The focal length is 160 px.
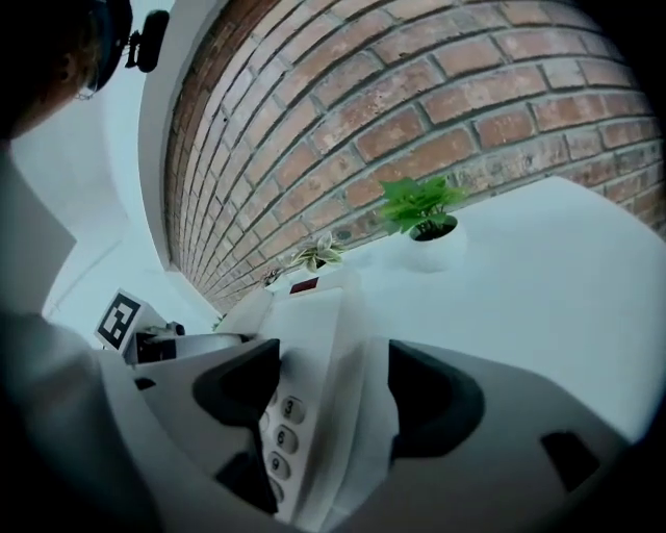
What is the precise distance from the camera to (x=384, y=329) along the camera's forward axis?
13.9cm

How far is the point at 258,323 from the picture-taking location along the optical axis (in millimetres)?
147

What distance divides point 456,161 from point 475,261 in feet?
0.53

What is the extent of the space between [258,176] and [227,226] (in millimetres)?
267

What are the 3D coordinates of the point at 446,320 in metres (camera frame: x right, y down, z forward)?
(0.092, 0.046, 0.107)

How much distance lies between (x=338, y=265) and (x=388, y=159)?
0.19 m

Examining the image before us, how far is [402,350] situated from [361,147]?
274 millimetres

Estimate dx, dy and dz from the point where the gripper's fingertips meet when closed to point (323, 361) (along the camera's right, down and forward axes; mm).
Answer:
(2, 3, -25)

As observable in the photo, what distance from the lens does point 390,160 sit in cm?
21.3

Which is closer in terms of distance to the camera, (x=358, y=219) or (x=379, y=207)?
(x=379, y=207)

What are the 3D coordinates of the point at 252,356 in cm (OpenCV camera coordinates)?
(-3.8, 4.4, 6.3)

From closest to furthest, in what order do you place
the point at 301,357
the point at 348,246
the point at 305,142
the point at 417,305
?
1. the point at 301,357
2. the point at 417,305
3. the point at 305,142
4. the point at 348,246

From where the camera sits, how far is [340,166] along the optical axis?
0.25 m

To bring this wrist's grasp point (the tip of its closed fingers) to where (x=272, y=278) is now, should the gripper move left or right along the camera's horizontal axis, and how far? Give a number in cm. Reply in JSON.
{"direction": "left", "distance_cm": 13.1}

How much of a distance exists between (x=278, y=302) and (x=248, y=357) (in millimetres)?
94

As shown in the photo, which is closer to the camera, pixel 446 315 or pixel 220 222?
pixel 446 315

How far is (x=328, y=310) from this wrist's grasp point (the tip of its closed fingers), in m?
0.02

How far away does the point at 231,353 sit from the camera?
0.06 metres

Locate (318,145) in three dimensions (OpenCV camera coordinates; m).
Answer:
(-0.024, -0.208, 0.236)

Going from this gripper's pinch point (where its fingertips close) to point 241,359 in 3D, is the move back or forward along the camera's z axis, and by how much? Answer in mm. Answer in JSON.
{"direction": "back", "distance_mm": 49}

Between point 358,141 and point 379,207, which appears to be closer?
point 358,141

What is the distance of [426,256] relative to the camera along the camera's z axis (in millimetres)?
144

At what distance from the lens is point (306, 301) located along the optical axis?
0.13 meters

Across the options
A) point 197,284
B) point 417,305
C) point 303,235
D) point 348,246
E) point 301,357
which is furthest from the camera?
point 197,284

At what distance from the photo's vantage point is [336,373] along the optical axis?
0.251ft

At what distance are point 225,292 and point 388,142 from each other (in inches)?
46.00

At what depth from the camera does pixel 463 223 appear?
7.06 inches
